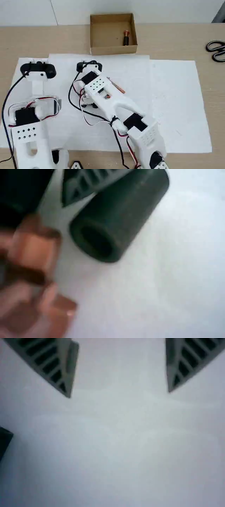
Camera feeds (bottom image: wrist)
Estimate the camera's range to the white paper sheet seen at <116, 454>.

about 21.4 cm

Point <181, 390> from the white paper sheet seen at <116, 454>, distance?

about 11.8 cm

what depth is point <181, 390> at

about 20.2 cm

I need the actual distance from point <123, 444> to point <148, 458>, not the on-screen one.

about 3.8 cm

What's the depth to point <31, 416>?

about 21.3 cm

